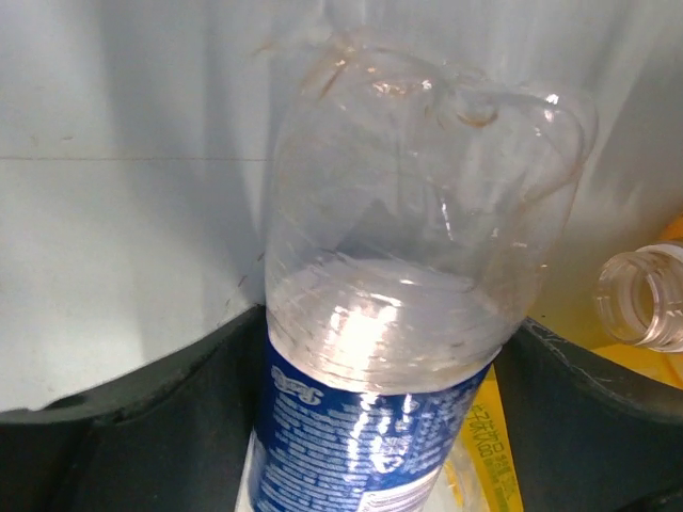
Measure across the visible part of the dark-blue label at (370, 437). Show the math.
True size ≈ 5.4 cm
Edges: (255, 426), (450, 446)
Size in the image = sqrt((450 - 255)^2 + (446 - 426)^2) = 196 px
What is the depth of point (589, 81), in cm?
12.3
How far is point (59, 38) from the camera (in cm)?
9.6
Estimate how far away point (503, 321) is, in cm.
12.3
